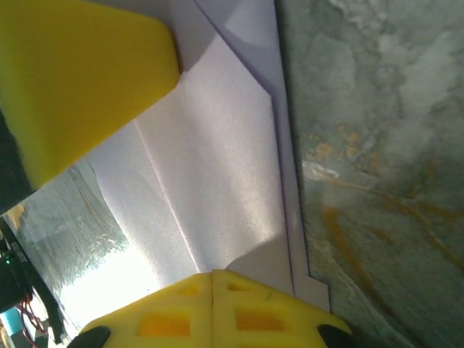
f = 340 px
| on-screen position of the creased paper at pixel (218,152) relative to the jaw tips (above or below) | above |
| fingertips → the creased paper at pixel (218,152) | 4 cm |
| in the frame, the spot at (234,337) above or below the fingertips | below |
